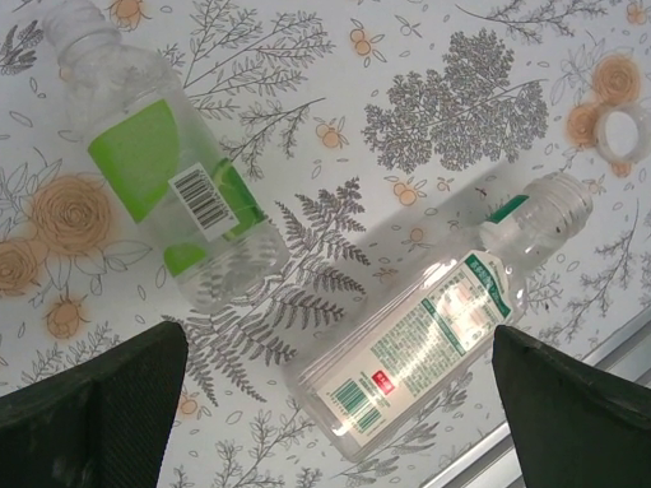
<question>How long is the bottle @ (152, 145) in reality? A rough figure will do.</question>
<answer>~17 cm.</answer>
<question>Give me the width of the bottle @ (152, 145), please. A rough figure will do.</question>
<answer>~5 cm.</answer>
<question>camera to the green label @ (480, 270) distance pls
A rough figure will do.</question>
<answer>~26 cm.</answer>
